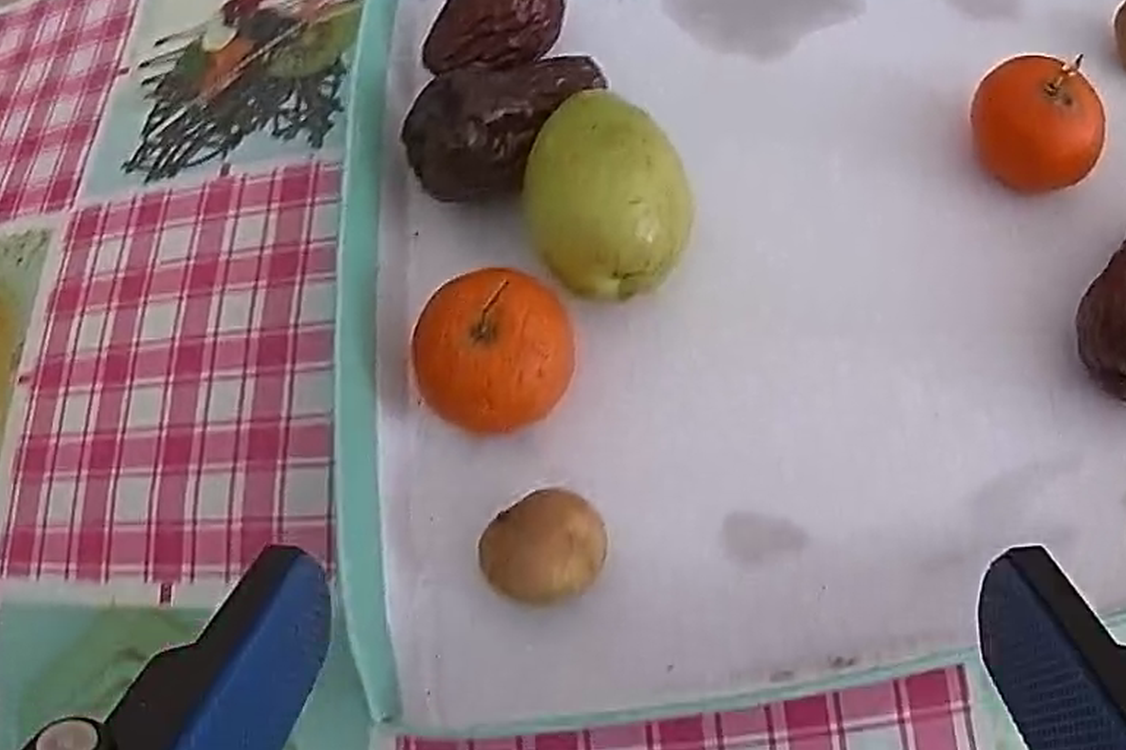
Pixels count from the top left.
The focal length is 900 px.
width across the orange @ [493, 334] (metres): 0.03
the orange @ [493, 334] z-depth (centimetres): 18
